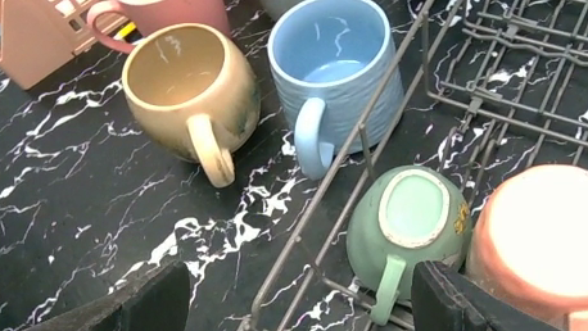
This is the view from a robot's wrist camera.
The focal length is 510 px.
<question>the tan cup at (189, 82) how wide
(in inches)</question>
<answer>4.3 inches</answer>
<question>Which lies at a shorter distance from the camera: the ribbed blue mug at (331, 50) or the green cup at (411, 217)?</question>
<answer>The green cup</answer>
